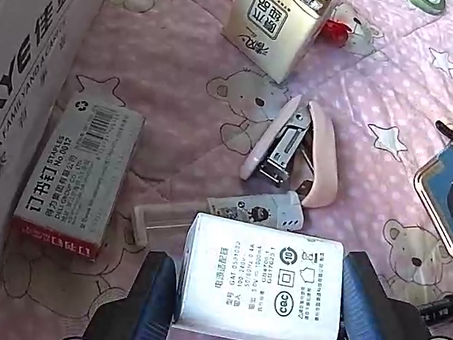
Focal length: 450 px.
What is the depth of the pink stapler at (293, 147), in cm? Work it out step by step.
Actual size: about 4.0 cm
Edge pixels: (263, 133), (336, 167)
Size in the image = sqrt((336 - 263)^2 + (167 - 133)^2) = 81 px
Depth = focal length * actual size / size in the image = 450 * 4.0 / 81 = 22.2 cm
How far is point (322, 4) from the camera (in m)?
0.221
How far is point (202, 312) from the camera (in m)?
0.105
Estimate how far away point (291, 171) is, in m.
0.233
